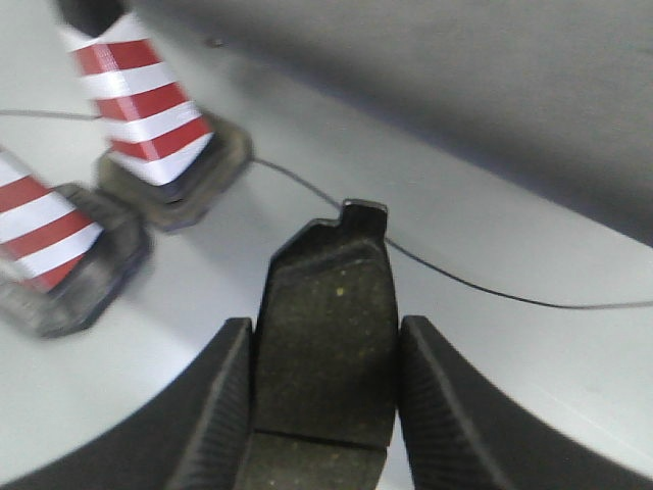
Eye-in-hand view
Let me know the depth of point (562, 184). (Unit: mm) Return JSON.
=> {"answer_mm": 483}
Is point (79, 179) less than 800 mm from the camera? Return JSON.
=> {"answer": false}
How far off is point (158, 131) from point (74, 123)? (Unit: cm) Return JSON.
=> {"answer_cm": 49.2}
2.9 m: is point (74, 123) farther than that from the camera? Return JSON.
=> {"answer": false}
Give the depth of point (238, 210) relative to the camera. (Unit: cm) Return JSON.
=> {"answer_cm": 140.2}
